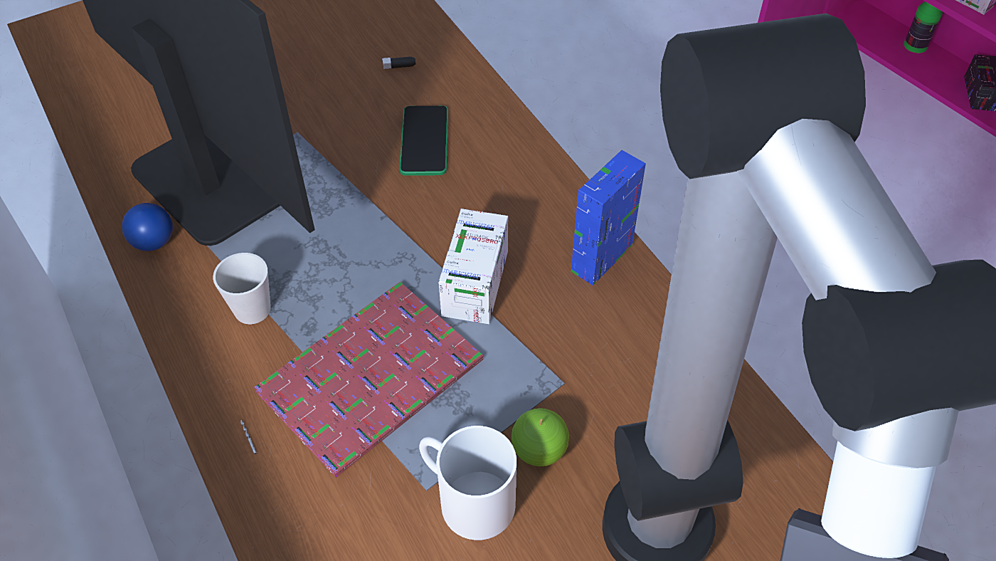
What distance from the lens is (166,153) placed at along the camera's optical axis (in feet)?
4.885

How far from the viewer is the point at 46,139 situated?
2.469 m

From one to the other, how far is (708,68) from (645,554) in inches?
25.21

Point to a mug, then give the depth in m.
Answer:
[474, 474], 1.176 m

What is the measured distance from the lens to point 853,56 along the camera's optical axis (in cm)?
62.0

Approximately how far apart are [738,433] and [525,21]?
70.69 inches

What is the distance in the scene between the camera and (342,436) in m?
1.197

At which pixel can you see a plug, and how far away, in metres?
(398, 62), 1.612 metres

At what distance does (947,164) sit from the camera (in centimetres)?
240.8

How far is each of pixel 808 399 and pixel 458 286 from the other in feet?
3.418

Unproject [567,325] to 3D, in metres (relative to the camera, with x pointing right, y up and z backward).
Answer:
(0.092, -0.060, -1.311)

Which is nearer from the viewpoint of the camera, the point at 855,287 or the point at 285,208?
the point at 855,287

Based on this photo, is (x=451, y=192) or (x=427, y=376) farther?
(x=451, y=192)

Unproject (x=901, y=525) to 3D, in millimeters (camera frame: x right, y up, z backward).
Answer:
(261, -159, -640)

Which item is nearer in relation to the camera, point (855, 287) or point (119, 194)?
point (855, 287)

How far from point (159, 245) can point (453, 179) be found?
428 mm

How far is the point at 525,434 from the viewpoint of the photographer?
1.148 meters

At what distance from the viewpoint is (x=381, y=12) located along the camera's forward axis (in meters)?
1.712

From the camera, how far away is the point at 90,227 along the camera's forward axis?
2294 mm
